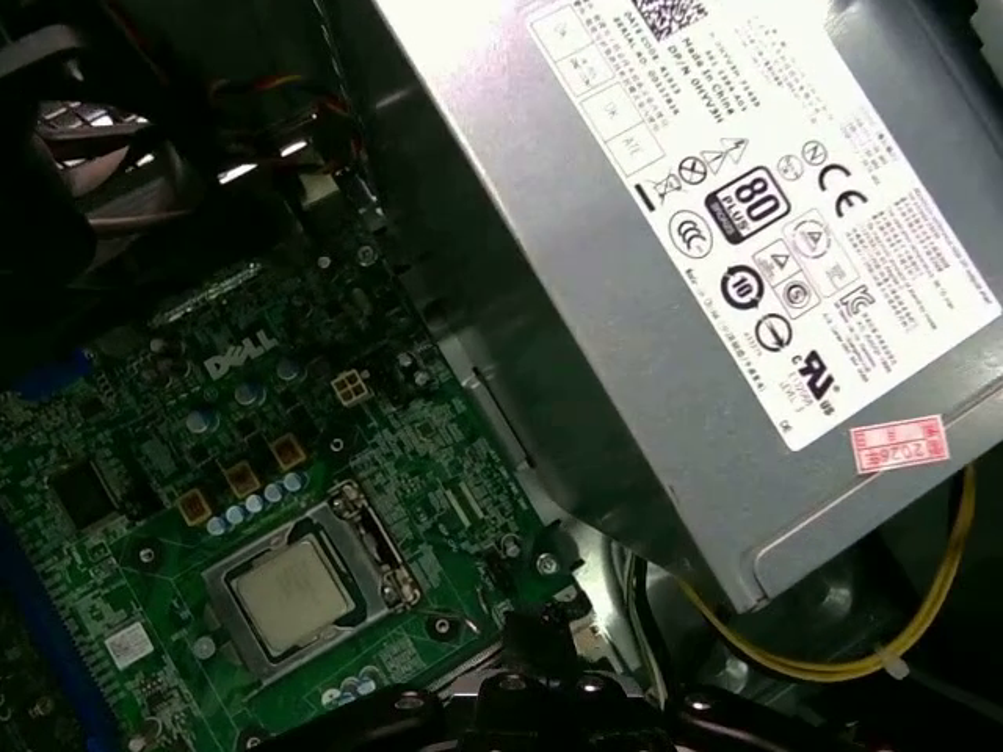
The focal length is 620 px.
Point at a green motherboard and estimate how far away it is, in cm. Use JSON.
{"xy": [273, 520], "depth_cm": 21.7}
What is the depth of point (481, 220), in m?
0.105
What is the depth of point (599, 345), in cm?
9.1
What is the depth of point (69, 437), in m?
0.216
